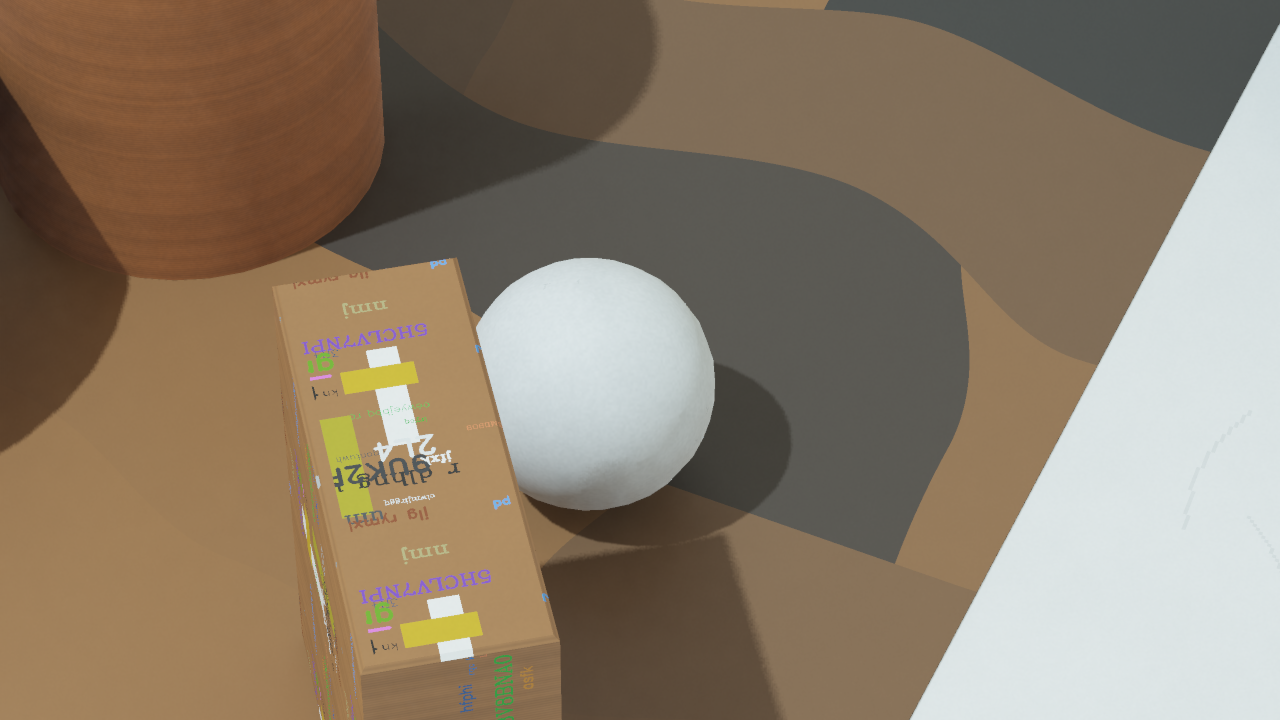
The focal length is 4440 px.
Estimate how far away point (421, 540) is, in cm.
64.5
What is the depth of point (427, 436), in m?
0.658
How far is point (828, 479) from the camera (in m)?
0.766
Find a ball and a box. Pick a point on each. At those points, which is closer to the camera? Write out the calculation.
Ball: at (596, 382), depth ≈ 73.1 cm
Box: at (408, 506), depth ≈ 64.9 cm
Comparison: 64.9 < 73.1
Closer to the camera: box
